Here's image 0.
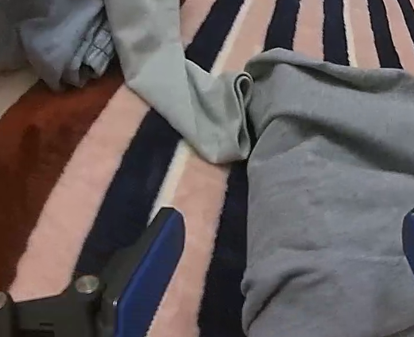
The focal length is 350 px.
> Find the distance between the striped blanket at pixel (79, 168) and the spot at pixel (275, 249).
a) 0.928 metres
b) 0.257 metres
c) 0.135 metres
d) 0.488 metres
c
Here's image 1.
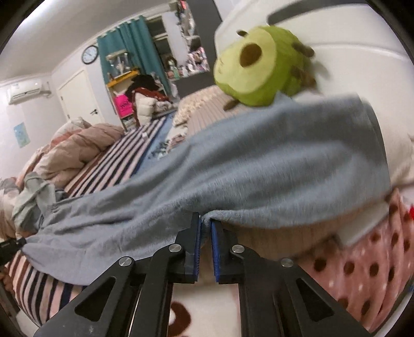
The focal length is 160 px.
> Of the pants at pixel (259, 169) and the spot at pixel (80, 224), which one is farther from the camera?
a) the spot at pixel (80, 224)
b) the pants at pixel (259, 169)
a
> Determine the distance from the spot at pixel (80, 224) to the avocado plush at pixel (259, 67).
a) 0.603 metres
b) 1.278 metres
a
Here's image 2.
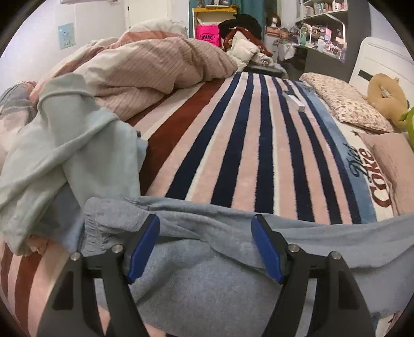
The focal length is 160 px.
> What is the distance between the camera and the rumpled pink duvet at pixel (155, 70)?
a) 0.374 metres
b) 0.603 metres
a
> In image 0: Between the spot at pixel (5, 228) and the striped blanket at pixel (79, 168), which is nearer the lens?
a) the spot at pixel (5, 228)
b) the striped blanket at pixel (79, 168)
a
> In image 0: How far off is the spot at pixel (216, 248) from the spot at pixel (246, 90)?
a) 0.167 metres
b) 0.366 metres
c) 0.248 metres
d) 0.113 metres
d
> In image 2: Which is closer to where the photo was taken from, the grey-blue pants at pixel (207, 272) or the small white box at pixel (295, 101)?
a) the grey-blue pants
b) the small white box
a
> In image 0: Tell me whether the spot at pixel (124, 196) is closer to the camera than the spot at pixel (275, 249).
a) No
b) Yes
a
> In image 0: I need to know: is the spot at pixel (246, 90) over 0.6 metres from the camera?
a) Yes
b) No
b
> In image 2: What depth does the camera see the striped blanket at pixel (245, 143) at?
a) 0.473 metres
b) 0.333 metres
b
